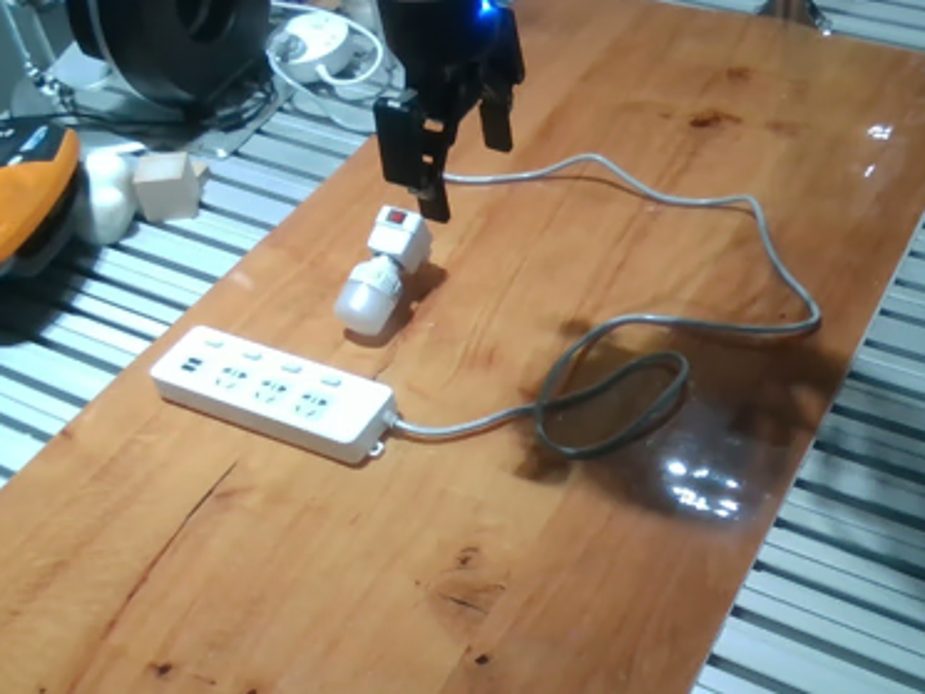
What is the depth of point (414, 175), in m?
0.747
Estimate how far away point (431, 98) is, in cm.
74.1
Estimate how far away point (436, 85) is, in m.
0.741
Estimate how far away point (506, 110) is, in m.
0.833
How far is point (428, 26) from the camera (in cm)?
70.5
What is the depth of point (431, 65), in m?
0.725
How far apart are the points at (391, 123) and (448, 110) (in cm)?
4.6
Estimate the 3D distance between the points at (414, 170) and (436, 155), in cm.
2.6
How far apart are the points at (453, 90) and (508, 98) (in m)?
0.080
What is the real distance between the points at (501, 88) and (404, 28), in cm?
10.7
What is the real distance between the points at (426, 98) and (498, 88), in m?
0.078
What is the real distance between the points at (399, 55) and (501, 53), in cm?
10.7
